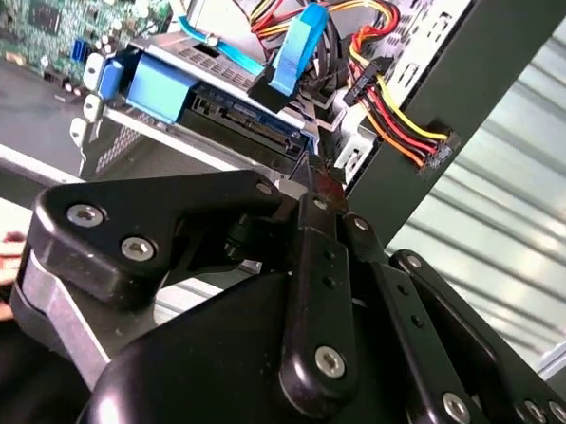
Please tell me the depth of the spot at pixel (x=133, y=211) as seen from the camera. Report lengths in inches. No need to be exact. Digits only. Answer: 3
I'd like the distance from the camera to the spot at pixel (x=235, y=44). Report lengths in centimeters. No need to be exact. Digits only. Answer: 30
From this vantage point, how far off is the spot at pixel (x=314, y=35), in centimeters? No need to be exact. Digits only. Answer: 15
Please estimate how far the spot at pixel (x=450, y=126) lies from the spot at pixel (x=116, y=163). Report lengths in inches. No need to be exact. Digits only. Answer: 8
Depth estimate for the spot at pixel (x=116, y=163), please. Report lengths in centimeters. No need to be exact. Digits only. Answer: 26
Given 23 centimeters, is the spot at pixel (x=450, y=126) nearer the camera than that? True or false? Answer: True.
